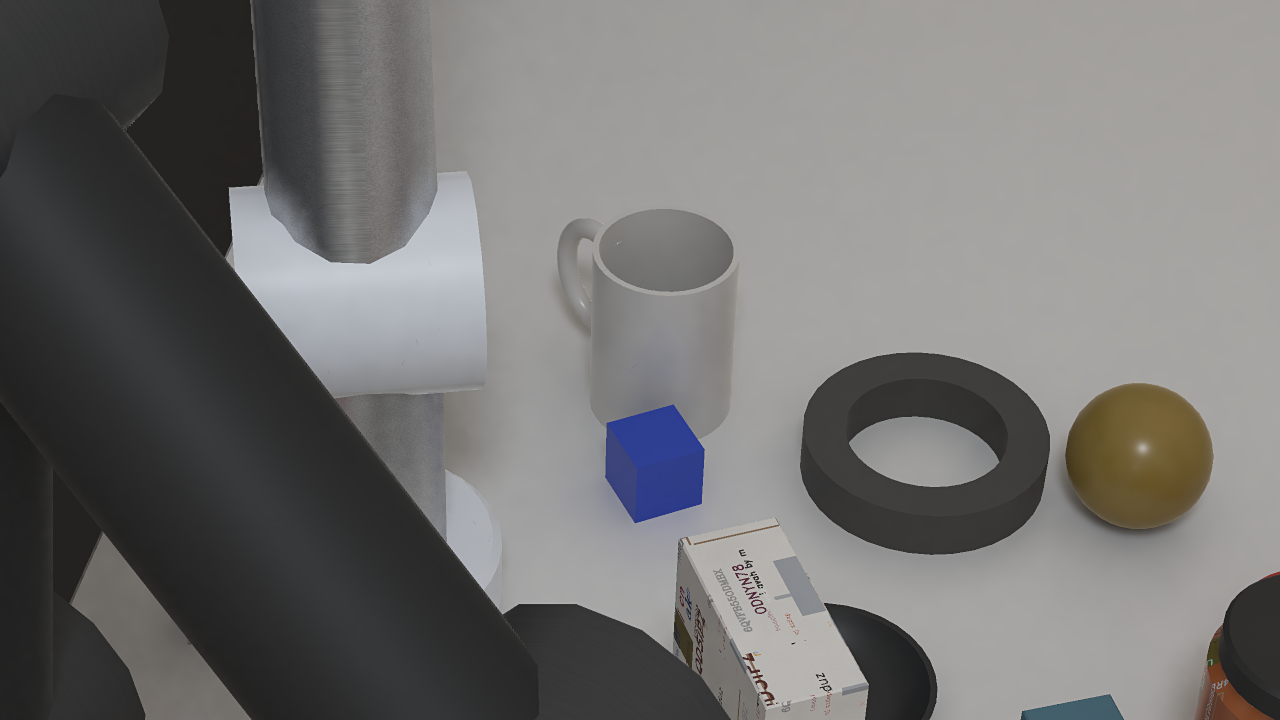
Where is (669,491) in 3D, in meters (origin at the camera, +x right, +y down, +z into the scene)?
(0.014, 0.060, 1.290)

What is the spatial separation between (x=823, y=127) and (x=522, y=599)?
15.68 inches

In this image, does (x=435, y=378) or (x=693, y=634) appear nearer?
(x=693, y=634)

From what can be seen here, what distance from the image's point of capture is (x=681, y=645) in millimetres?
1054

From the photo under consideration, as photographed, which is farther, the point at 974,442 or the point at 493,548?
the point at 974,442

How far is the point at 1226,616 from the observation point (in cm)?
107.5

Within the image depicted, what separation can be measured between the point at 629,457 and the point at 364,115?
26.9cm

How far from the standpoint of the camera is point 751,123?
5.048 feet

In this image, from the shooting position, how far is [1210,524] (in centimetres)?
130.3

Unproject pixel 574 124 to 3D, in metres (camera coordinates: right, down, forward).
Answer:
(-0.036, -0.128, 1.533)

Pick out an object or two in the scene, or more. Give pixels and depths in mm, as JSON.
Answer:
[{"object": "mug", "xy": [656, 327], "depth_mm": 1288}]

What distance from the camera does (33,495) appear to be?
0.813 metres

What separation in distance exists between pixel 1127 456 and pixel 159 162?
0.953m

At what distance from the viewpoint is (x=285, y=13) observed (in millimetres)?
1051

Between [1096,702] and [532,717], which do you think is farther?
[1096,702]

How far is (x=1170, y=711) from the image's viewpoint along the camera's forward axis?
121.2 cm

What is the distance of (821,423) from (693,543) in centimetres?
29.7

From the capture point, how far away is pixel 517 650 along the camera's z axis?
73.3 centimetres
